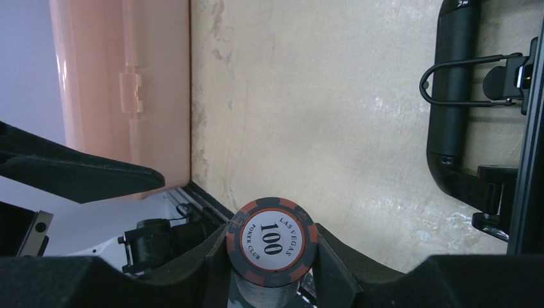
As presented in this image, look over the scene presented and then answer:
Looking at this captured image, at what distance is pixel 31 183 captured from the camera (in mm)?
157

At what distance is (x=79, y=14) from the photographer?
17.14 inches

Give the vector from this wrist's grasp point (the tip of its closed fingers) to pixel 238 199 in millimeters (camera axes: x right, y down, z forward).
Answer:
(-59, 31, 305)

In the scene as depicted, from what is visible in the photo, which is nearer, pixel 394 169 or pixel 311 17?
pixel 394 169

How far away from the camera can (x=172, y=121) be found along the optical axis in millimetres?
556

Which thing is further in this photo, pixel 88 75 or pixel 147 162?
pixel 147 162

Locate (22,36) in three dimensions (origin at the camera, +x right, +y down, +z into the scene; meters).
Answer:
(-0.506, -0.240, 0.548)

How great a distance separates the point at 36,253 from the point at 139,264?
1.004 feet

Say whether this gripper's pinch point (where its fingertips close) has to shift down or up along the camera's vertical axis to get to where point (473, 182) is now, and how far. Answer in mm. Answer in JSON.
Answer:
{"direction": "up", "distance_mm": 22}

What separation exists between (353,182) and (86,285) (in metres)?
0.25

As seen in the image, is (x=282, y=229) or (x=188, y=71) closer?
(x=282, y=229)

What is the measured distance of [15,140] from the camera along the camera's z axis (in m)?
0.14

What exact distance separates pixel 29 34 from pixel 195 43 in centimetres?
34.2

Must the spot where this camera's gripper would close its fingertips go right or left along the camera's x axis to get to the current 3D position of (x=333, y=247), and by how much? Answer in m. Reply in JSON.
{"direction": "right", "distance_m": 0.022}

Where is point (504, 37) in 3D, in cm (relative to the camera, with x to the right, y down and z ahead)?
(13.2, -6.9, 15.9)

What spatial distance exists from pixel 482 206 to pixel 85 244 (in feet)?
2.71

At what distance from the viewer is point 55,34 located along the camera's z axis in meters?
0.44

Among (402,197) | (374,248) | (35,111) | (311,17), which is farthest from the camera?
(35,111)

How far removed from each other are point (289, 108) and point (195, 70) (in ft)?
0.99

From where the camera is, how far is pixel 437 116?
0.18 metres

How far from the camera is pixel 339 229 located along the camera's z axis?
11.18 inches

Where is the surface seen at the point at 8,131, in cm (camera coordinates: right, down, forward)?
(-13.8, -1.3, 14.2)

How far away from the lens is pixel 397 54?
217 millimetres

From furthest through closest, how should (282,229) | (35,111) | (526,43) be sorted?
(35,111), (526,43), (282,229)

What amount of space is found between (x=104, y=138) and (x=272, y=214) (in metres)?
0.48

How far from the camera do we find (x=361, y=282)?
5.3cm

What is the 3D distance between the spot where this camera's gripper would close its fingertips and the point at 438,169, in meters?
0.12
